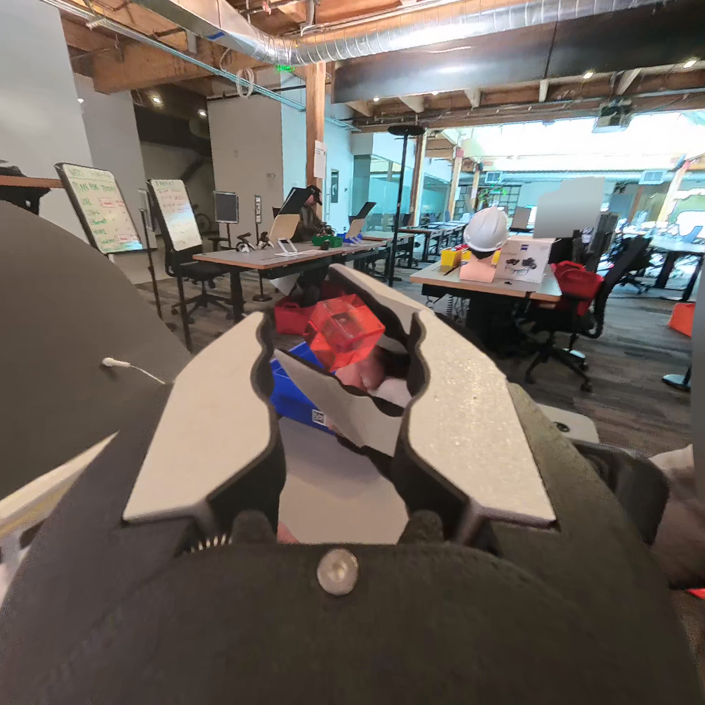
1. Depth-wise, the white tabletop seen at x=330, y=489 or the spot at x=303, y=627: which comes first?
The spot at x=303, y=627.
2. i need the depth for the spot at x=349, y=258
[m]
3.666 metres.
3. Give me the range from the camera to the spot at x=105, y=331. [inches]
15.9 inches.
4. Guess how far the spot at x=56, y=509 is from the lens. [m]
0.060 metres.
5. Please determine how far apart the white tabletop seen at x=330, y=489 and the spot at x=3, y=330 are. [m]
0.444 metres.
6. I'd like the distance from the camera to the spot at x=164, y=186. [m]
1.493 metres.
